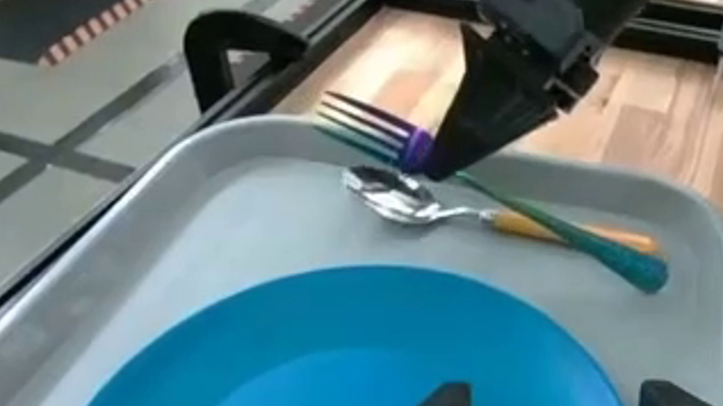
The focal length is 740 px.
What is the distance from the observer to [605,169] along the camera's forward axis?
0.438 m

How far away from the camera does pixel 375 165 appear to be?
1.612 feet

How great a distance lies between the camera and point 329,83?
611 millimetres

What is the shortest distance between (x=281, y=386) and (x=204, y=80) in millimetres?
331

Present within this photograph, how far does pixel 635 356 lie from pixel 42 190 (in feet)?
6.500

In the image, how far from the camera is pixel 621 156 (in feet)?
1.648

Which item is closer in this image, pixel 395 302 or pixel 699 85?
pixel 395 302

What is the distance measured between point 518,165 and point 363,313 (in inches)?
5.57

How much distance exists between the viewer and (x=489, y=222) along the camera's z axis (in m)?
0.438

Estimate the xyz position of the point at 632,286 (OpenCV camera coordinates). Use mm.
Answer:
(153, 46, 396)

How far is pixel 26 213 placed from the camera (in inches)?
79.49

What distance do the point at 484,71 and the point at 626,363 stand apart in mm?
164

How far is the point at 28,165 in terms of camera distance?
7.225 ft

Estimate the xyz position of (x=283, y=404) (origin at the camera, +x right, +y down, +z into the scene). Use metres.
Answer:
(-0.037, 0.098, 0.361)

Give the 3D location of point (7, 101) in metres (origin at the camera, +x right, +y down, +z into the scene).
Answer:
(-1.041, -0.292, 2.491)

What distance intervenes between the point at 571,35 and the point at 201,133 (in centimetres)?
27.9

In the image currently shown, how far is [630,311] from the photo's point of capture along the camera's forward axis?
1.257 ft

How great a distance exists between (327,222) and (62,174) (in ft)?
6.038

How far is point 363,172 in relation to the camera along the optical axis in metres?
0.478

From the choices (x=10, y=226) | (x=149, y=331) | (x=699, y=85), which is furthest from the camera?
(x=10, y=226)

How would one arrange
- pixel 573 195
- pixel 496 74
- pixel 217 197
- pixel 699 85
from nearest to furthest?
pixel 496 74 → pixel 573 195 → pixel 217 197 → pixel 699 85

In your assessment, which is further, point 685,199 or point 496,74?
point 685,199

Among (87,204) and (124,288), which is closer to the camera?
(124,288)
